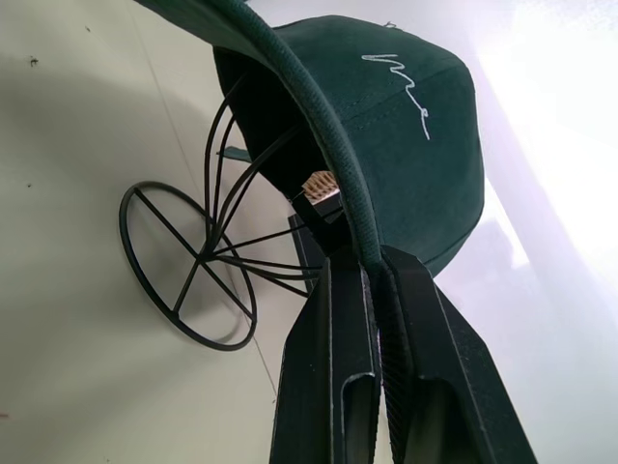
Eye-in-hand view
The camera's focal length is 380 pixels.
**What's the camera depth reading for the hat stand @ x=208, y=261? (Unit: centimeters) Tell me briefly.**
Maybe 28.8 centimeters.

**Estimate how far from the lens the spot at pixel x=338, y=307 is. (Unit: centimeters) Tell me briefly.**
Close to 6.9 centimeters.

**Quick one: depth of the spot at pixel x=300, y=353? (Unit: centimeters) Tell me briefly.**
Somewhere near 6.4 centimeters.

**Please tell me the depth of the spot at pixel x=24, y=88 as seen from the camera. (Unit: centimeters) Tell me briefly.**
Close to 20.4 centimeters.

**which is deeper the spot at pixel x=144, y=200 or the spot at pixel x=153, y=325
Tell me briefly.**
The spot at pixel x=144, y=200 is further away.

